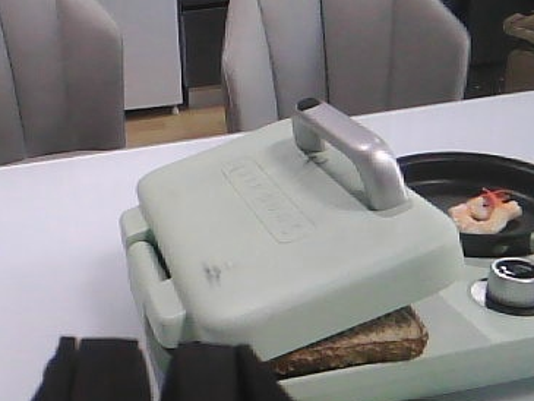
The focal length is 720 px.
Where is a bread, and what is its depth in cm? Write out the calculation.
Pixel: (391, 337)
Endpoints: (291, 377), (424, 326)
Apparent span = sqrt((424 - 291)^2 + (377 - 326)^2) = 142 px
Actual span: about 8.4 cm
Depth = focal length * actual span / apparent span = 720 * 8.4 / 142 = 42.6 cm
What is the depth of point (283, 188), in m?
0.51
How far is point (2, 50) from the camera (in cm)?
172.9
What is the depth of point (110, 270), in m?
0.67
